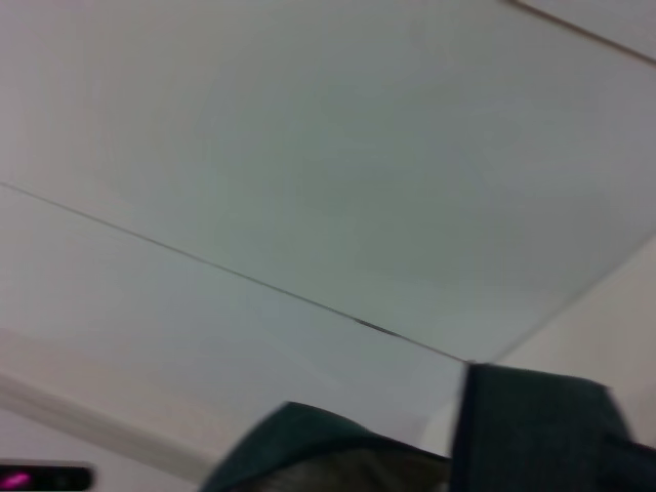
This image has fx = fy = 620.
The camera is separated from the spot at pixel 298,71 by 0.42 m.
In the depth comparison of the spot at pixel 483,319 and the spot at pixel 358,369, the closer one is the spot at pixel 483,319.
Relative to the camera, the spot at pixel 98,464 sits at a depth of 1.21 m.
The distance from the spot at pixel 440,419 to the spot at pixel 114,137 is 0.48 m.
The actual distance between the spot at pixel 141,454 and the spot at pixel 358,369 is close to 0.69 m.
The camera sees the spot at pixel 141,454 at a depth of 1.21 m.
